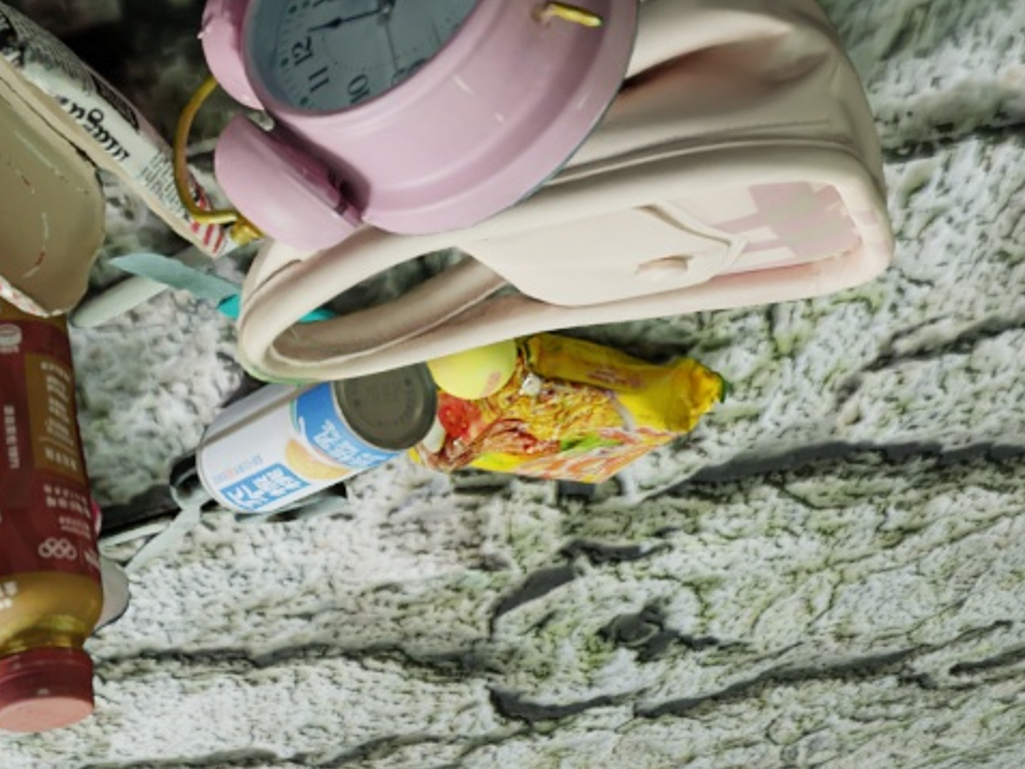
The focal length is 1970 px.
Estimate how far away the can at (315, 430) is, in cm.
88.3
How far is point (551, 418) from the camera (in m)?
0.94
